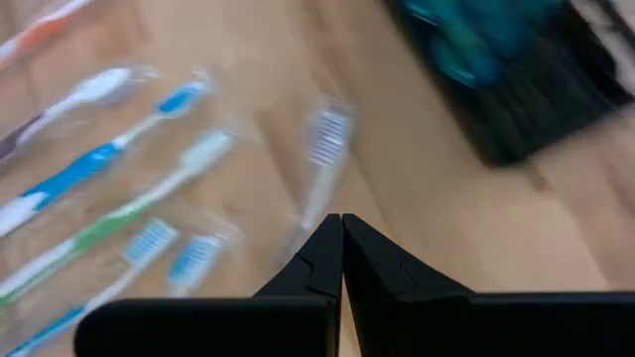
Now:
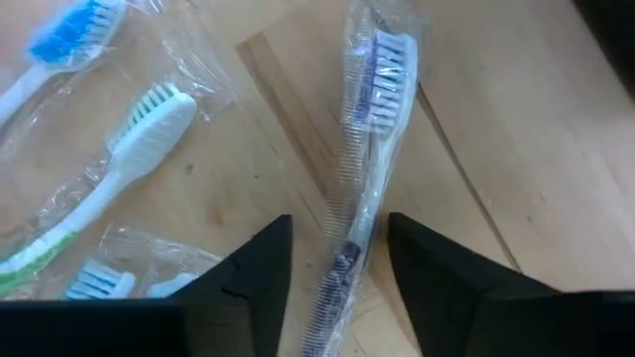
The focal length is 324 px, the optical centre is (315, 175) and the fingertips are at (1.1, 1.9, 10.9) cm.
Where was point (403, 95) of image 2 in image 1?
[340, 148]
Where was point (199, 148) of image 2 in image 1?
[229, 165]
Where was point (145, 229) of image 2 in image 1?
[192, 205]
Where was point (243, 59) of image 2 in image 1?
[256, 124]
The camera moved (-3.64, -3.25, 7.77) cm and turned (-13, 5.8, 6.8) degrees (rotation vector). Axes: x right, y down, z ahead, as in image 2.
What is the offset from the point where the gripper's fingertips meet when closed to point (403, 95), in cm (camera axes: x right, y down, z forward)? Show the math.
In image 1: (340, 148)
Lens distortion: small
Without the rotation = (340, 148) rotated by (13, -5.8, -6.8) degrees = (299, 71)
Shift in x = 299 - 403 = -104 px
Pixels from centre = 299 - 315 = -16 px
Depth = (focal length * move right - pixels from centre * move ahead) / shift = (324 * (-3.64) - (-16) * 7.77) / (-104) = (-1179.36 - (-124.32)) / (-104) = -1055.04 / (-104) = 10.1 cm
Right of the camera = (x - centre x) * depth / focal length = (403 - 315) * 10.1 / 324 = 2.7 cm
Down from the camera = (y - centre y) * depth / focal length = (95 - 175) * 10.1 / 324 = -2.5 cm
Offset = (right, down, depth) - fingertips = (2.7, -2.5, 10.1) - (1.1, 1.9, 10.9) = (1.6, -4.4, -0.8) cm
Would the fingertips close on that exact spot? no
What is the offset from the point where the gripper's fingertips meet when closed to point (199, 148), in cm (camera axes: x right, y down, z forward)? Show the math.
In image 1: (229, 165)
Lens distortion: small
Without the rotation = (229, 165) rotated by (13, -5.8, -6.8) degrees = (184, 101)
Shift in y = 101 - 148 = -47 px
Pixels from centre = 101 - 175 = -74 px
Depth = (focal length * move down - pixels from centre * move ahead) / shift = (324 * (-3.25) - (-74) * 7.77) / (-47) = (-1053 - (-574.98)) / (-47) = -478.02 / (-47) = 10.2 cm
Right of the camera = (x - centre x) * depth / focal length = (199 - 315) * 10.2 / 324 = -3.7 cm
Down from the camera = (y - centre y) * depth / focal length = (148 - 175) * 10.2 / 324 = -0.8 cm
Offset = (right, down, depth) - fingertips = (-3.7, -0.8, 10.2) - (1.1, 1.9, 10.9) = (-4.8, -2.7, -0.7) cm
Would the fingertips close on that exact spot? no
